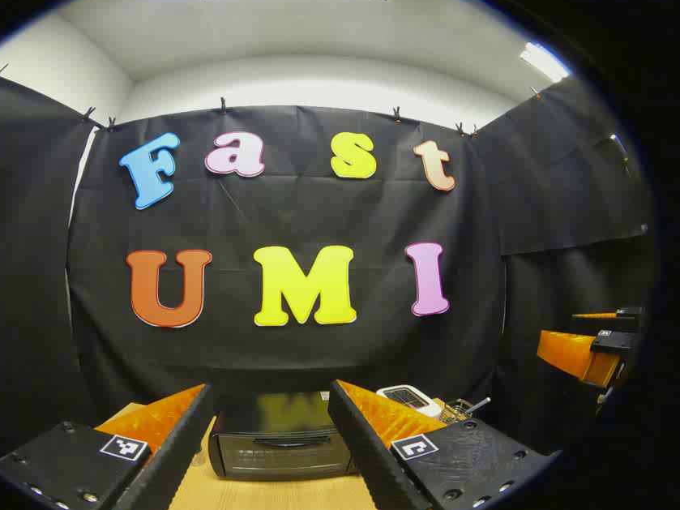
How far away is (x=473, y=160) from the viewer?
111.7 centimetres

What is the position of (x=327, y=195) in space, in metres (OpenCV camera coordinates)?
(-0.041, -0.248, 0.938)

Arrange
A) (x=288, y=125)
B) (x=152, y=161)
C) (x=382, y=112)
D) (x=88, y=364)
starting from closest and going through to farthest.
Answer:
(x=88, y=364) → (x=152, y=161) → (x=288, y=125) → (x=382, y=112)

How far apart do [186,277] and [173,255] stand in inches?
4.03

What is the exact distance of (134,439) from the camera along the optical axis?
0.047 m

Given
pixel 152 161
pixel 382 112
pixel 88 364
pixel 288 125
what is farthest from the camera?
pixel 382 112

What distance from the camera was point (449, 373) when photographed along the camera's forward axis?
914mm

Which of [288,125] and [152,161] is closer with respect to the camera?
[152,161]

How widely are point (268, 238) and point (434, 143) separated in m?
0.931

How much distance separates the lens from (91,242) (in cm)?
58.7

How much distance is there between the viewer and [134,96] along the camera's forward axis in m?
0.810

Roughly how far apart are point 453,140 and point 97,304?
175.6 centimetres

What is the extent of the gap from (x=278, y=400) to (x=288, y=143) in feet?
3.293

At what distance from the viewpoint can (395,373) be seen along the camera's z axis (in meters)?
0.860

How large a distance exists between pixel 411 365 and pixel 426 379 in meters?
0.119

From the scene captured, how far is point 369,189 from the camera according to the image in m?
0.981

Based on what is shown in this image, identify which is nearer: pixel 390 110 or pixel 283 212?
pixel 283 212

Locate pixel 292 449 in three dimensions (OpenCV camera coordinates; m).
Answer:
(-0.059, 0.400, 0.340)

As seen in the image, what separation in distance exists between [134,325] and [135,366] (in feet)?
0.560

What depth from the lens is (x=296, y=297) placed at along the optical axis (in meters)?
0.832

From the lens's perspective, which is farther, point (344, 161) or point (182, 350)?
point (344, 161)

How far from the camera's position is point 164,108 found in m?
0.847

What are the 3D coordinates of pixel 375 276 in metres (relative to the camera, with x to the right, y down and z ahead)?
(0.130, 0.086, 0.921)
